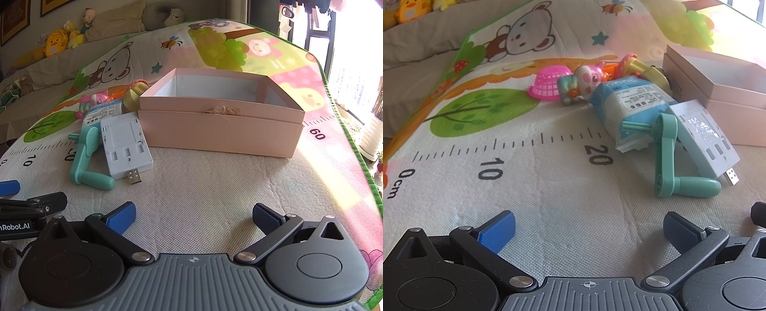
Which lies at the greater depth: the yellow-and-pink toy @ (647, 70) or the white USB hub @ (706, 137)?
A) the white USB hub B) the yellow-and-pink toy
Answer: B
depth of the blue-and-white tissue pack @ (631, 100)
A) 378 mm B) 212 mm C) 671 mm D) 120 mm
Answer: B
need distance the surface at (502, 25) to the mat @ (527, 171)
A) 1944 mm B) 709 mm C) 3220 mm D) 1174 mm
Answer: B
Is it the pink toy basket @ (550, 83) or the teal crank handle @ (669, 155) that's farther from the camera?
A) the teal crank handle B) the pink toy basket
Answer: B
Estimate the extra distance from the camera to the pink cow toy @ (584, 83) compared with the open pink box @ (758, 100).
A) 141 mm B) 88 mm
Answer: B
Compute the depth of the mat @ (527, 171) in camera coordinates.
A) 708 mm B) 375 mm C) 199 mm D) 1337 mm
Answer: C
The surface at (404, 58) is how far from the camera?
A) 1070 mm B) 646 mm
Answer: A
